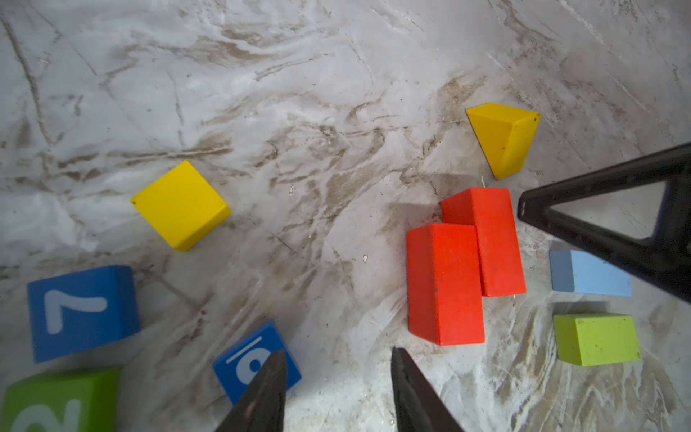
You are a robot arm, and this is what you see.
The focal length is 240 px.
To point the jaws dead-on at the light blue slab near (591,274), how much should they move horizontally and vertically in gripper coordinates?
19 cm to the right; 2 cm down
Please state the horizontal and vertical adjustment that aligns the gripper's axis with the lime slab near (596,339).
18 cm to the right; 5 cm down
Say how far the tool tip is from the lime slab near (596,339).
20 cm
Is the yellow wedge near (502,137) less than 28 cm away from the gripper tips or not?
yes
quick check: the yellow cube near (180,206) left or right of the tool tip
left
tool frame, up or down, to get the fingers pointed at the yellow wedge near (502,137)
up
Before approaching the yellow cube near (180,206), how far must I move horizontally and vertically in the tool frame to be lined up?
8 cm to the left; 4 cm up
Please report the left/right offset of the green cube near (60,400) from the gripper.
11 cm to the left
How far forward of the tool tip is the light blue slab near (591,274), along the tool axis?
8 cm
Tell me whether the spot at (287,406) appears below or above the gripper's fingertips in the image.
below
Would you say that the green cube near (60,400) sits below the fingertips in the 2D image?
yes
